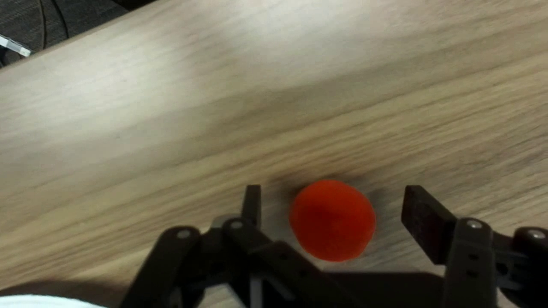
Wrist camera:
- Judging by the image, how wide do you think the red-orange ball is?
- Around 4.3 centimeters.
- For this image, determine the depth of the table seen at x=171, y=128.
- Around 17.9 centimeters.
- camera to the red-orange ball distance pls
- Around 14.8 centimeters.
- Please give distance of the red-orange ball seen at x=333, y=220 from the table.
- Around 10.3 centimeters.
